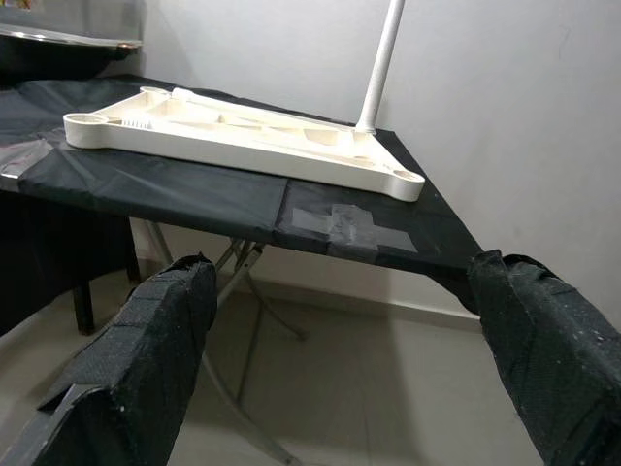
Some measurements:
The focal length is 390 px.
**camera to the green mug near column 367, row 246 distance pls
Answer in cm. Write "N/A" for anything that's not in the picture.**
N/A

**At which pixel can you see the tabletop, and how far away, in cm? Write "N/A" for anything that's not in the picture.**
column 244, row 130, 75.0cm

